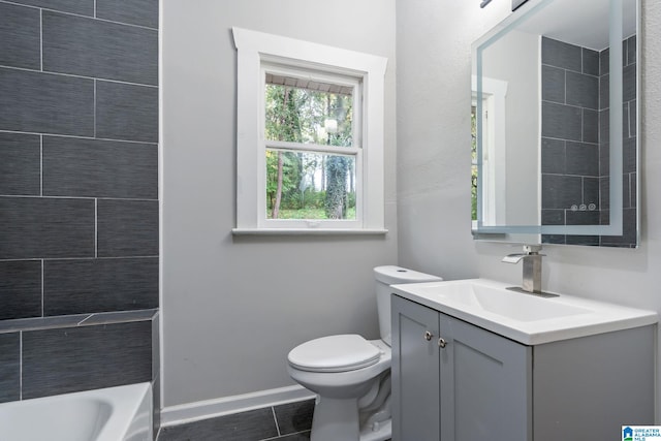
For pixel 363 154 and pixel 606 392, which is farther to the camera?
pixel 363 154

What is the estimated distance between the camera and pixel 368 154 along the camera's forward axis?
6.38 feet

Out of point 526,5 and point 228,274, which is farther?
point 228,274

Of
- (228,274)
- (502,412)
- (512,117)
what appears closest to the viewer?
(502,412)

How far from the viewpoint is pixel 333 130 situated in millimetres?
1961

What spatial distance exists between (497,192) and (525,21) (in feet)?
2.15

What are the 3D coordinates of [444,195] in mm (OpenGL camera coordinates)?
(600, 130, -1604)

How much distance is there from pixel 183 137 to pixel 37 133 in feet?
1.98

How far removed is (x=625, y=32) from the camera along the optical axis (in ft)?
2.87

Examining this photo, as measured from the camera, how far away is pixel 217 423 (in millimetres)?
1566

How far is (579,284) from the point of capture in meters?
1.00

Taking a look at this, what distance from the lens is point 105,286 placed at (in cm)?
150

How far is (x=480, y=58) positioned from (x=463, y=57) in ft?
0.44

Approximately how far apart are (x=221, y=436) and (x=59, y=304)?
100 cm

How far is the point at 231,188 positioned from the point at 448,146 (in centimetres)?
117

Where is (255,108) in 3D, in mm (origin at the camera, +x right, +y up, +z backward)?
(-420, 626, -1714)

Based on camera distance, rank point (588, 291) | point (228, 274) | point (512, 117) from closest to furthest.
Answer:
point (588, 291) → point (512, 117) → point (228, 274)

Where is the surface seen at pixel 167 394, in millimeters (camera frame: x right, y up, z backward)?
(-836, -892, -1568)

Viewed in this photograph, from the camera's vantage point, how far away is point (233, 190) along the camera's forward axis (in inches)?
66.3

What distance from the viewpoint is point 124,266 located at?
5.00 ft

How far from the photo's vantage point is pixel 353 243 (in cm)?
191

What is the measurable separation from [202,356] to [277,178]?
1065mm
